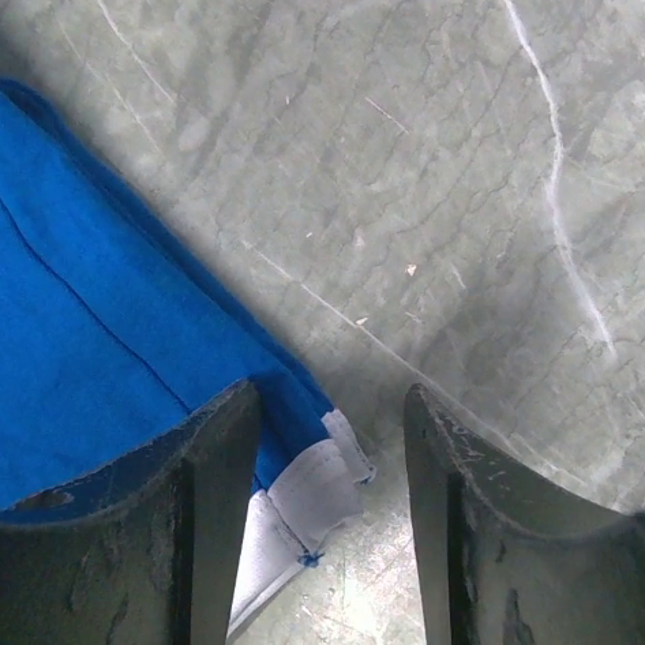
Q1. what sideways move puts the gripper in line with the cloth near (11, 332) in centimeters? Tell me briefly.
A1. 8.4 centimetres to the left, roughly.

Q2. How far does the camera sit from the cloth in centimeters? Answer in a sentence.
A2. It's roughly 15.4 centimetres from the lens.

